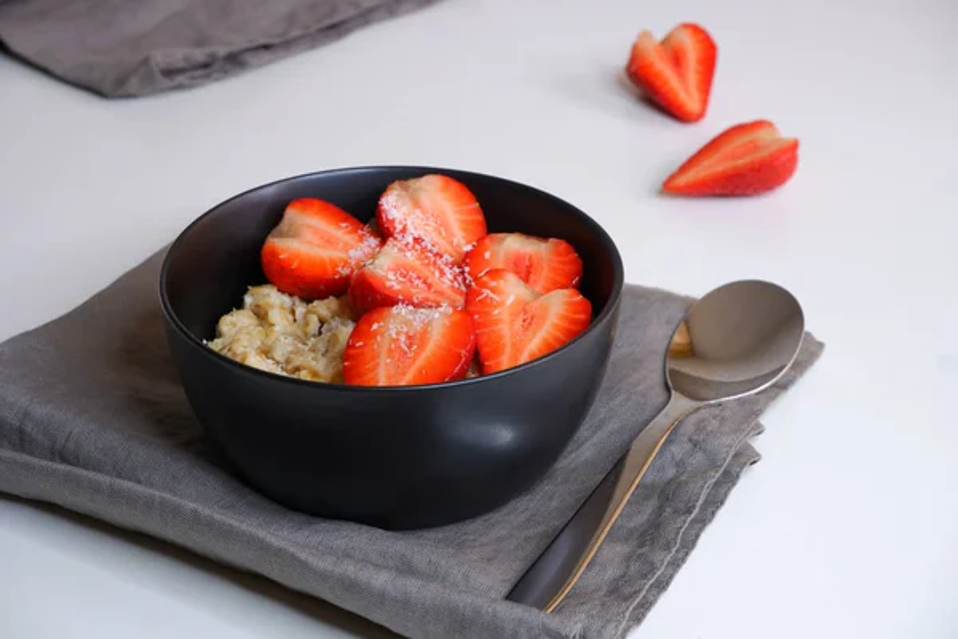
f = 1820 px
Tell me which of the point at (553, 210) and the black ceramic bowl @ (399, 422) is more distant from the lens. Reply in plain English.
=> My answer is the point at (553, 210).
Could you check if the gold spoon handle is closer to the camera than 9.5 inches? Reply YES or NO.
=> NO
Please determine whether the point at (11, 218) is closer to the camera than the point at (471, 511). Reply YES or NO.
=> NO
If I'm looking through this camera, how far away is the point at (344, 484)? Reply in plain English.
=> About 19.4 inches.
